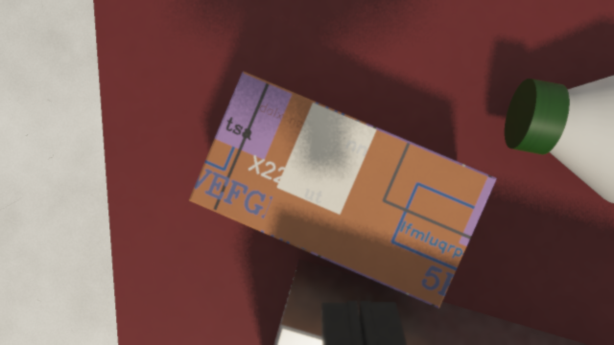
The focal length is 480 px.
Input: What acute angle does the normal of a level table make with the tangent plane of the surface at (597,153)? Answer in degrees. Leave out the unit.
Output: 42
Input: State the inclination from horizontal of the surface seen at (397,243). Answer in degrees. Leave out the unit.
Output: 0
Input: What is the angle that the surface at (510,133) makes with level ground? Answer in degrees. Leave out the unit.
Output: 90
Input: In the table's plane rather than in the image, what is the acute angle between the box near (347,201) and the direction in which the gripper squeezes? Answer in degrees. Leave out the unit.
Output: 24
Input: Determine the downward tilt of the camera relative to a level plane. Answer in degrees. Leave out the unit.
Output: 88
